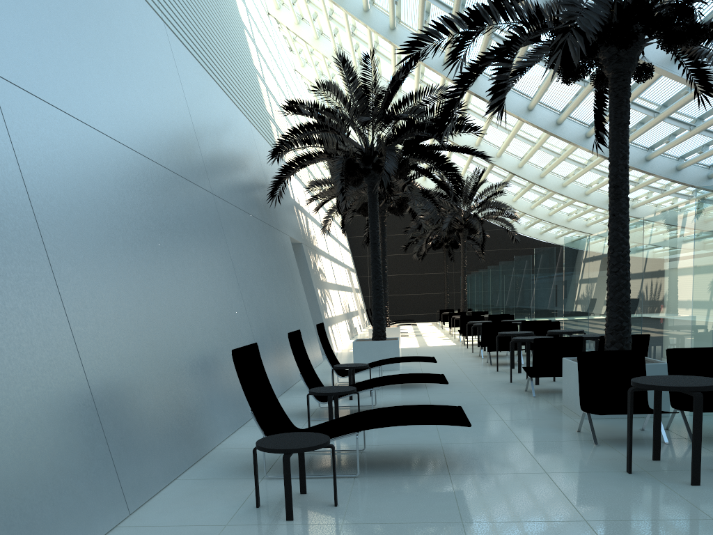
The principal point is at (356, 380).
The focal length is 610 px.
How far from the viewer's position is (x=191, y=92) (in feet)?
30.9

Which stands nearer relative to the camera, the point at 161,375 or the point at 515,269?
the point at 161,375

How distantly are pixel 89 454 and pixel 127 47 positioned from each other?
531cm

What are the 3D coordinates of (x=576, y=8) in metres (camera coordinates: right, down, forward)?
(2.09, -3.53, 5.76)

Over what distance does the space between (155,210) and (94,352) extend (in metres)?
2.61

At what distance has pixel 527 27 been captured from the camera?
6.58m

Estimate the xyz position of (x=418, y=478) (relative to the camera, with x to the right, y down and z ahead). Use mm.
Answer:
(533, 836, 5195)

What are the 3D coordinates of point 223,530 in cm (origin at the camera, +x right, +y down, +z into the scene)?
(-92, 103, 418)

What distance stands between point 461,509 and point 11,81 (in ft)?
14.9

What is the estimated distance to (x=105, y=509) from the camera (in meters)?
4.25

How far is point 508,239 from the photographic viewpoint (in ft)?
121

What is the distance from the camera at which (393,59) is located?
2053 centimetres

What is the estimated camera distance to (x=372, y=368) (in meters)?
10.4

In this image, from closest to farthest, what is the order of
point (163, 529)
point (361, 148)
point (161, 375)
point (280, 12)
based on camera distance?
point (163, 529), point (161, 375), point (361, 148), point (280, 12)

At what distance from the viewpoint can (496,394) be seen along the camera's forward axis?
9370mm

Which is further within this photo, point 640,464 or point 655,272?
point 655,272

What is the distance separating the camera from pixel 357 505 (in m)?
4.57

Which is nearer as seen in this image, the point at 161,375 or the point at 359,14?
the point at 161,375

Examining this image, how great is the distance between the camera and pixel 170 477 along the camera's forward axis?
5364 mm

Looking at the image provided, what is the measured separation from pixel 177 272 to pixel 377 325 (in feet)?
23.4

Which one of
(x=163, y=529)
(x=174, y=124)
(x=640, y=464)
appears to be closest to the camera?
(x=163, y=529)

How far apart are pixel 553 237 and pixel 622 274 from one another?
30.7 meters

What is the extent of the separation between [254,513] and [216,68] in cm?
1027
